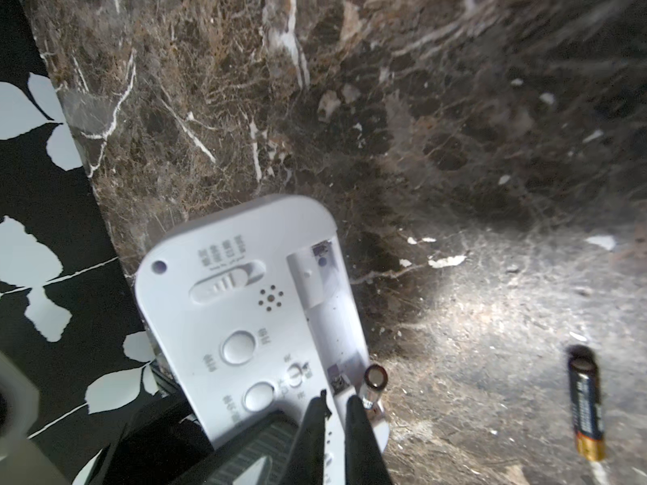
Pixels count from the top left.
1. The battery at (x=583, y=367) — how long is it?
49 mm
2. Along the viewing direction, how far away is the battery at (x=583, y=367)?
114 mm
